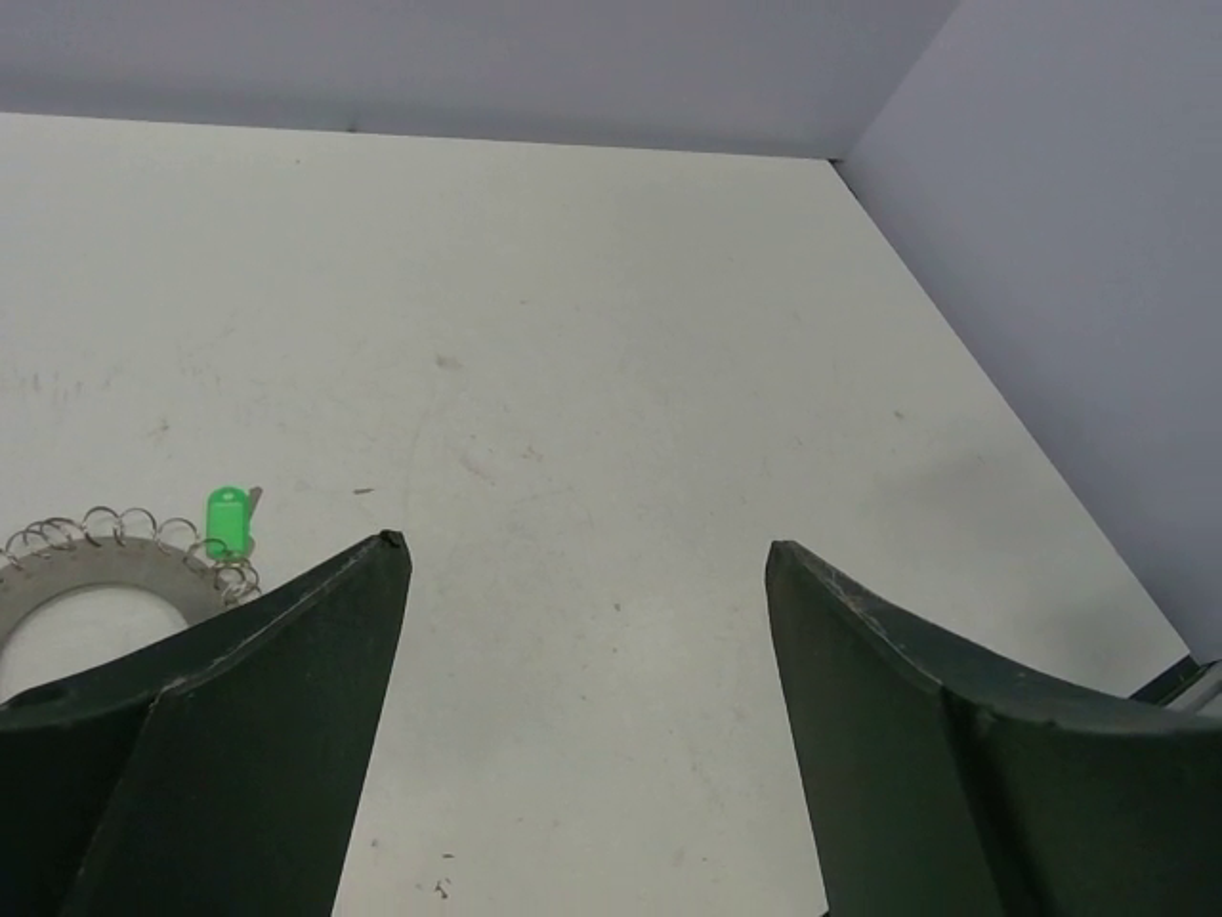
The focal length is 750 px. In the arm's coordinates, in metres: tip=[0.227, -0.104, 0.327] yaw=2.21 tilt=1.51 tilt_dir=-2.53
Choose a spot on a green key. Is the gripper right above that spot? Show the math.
Green key: at (231, 507)
Where the gripper would land: (365, 824)
Error right in the image ≈ -0.111 m
Error up in the image ≈ 0.164 m
Image right, in the arm's axes = (cos(yaw), sin(yaw)) = (cos(2.21), sin(2.21)) = (-0.597, 0.803)
Image up, in the arm's axes = (-sin(yaw), cos(yaw)) = (-0.803, -0.597)
Move = error right × image right + error up × image up = -0.111 × (-0.597, 0.803) + 0.164 × (-0.803, -0.597) = (-0.065, -0.187) m
Target = tip + move = (0.227, -0.104) + (-0.065, -0.187) = (0.162, -0.291) m
Distance to move = √((-0.065)² + (-0.187)²) = 0.198 m
Lined up (within 0.02 m)? 0.198 ≥ 0.02, so no
